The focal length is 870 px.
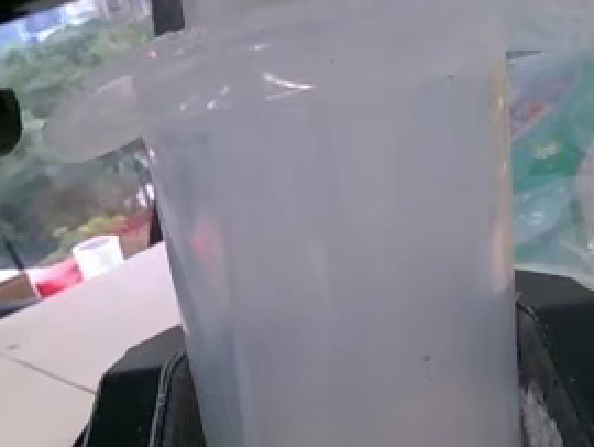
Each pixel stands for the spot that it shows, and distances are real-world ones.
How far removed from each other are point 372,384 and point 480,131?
0.02m

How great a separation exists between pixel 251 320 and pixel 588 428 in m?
0.03

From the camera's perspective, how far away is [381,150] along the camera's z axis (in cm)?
7.2

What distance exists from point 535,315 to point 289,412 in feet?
0.08

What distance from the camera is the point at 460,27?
0.07 meters

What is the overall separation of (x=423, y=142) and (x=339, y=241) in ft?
0.04

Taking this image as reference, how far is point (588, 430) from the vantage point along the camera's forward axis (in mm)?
65

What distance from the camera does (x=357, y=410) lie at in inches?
2.98

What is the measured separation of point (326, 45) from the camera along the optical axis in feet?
0.23

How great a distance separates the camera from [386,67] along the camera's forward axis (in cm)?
7.1

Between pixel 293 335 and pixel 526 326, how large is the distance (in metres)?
0.02

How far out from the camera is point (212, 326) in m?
0.08

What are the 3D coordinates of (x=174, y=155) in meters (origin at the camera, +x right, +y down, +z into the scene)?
(-0.011, -0.006, 0.077)

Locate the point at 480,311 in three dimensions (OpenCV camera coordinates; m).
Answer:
(0.016, 0.008, 0.078)

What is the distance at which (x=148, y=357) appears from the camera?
0.08 metres

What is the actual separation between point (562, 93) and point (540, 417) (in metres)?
0.44

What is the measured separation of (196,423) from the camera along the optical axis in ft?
0.27

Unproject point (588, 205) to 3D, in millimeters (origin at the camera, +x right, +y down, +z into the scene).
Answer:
(144, -8, 436)
